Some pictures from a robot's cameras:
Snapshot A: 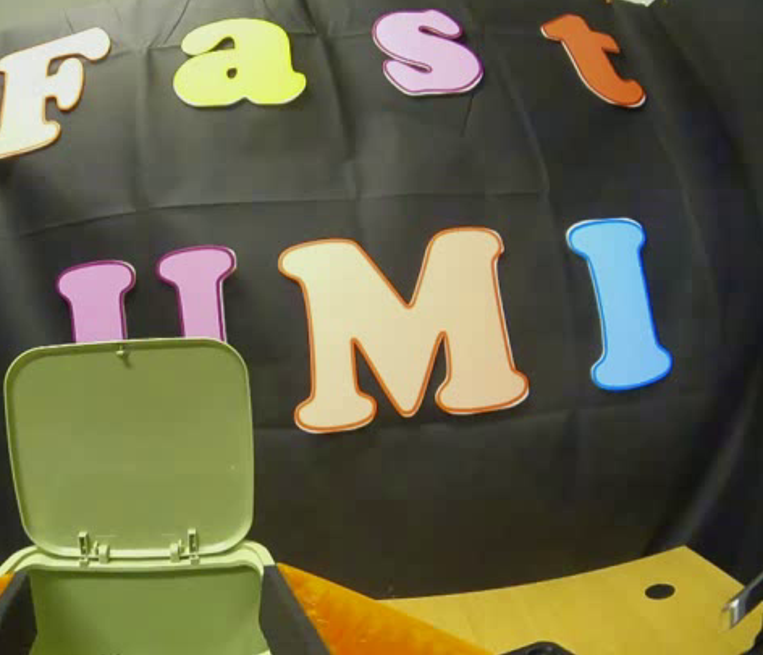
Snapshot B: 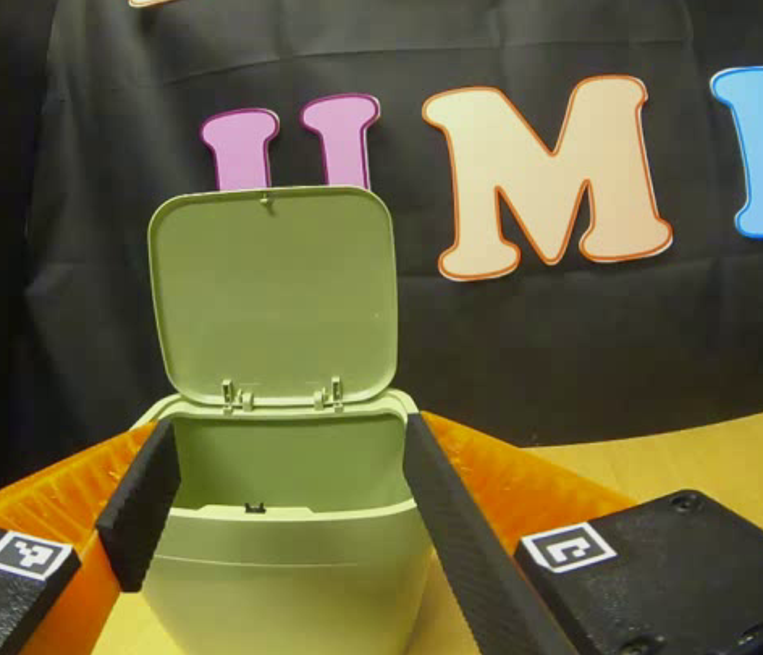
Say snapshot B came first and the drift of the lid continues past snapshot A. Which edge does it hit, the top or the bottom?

The bottom.

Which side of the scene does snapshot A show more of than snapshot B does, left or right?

Right.

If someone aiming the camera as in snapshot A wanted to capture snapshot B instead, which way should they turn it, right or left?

Left.

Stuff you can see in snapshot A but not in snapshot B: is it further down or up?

Up.

